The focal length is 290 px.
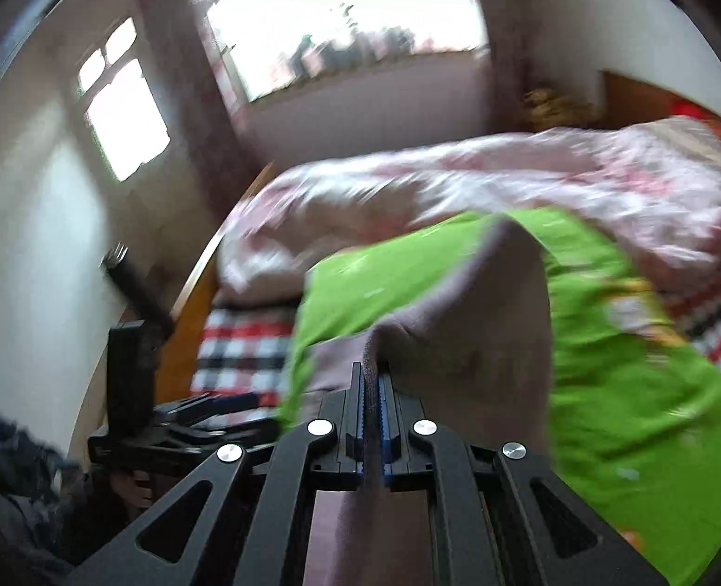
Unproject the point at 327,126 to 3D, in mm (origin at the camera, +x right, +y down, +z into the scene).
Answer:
(-217, -1082, 1624)

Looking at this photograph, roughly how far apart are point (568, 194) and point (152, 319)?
3.007 feet

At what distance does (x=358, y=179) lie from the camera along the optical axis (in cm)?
68.9

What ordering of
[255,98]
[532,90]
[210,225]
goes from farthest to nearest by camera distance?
[210,225] → [255,98] → [532,90]

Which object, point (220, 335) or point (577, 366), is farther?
point (220, 335)

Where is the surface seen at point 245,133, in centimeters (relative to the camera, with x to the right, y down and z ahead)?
(-73.8, -102.7, 152.4)

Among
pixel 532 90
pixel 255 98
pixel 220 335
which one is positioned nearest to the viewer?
pixel 220 335

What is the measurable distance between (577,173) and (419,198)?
0.69 m

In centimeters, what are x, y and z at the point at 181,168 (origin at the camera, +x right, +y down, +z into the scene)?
(-126.1, -88.7, 157.9)

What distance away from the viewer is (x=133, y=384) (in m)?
0.15

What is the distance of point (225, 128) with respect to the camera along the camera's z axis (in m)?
1.40

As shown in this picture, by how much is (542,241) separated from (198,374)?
0.70 meters

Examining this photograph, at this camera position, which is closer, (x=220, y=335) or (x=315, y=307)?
(x=315, y=307)

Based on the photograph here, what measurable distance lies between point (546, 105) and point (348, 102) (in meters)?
1.21

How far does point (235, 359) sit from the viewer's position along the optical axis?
562mm

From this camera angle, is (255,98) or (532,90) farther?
(255,98)

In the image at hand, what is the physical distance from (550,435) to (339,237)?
55.8 cm

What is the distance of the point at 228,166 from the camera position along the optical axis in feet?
5.22

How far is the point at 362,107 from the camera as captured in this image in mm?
1556

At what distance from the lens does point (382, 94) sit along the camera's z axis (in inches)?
59.26

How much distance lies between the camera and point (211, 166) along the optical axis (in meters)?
1.57

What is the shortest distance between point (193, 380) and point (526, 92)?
2.17 meters

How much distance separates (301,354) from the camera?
351mm
